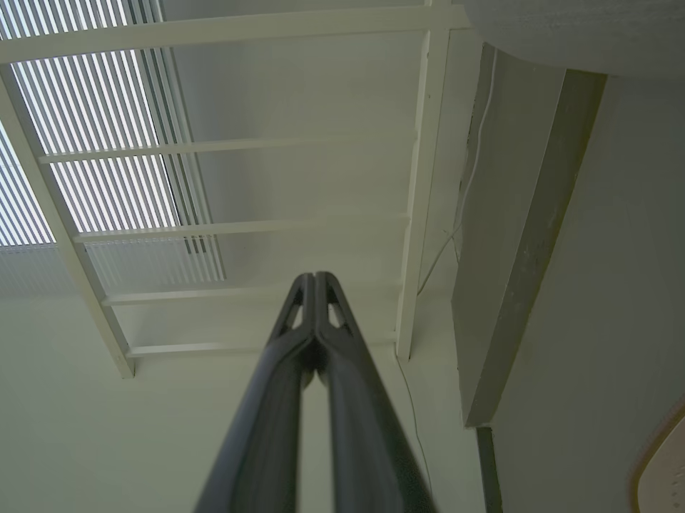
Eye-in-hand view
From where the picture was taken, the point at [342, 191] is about 1015 mm away.
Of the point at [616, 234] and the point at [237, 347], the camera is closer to the point at [616, 234].
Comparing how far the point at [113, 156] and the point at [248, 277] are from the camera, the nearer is the point at [113, 156].
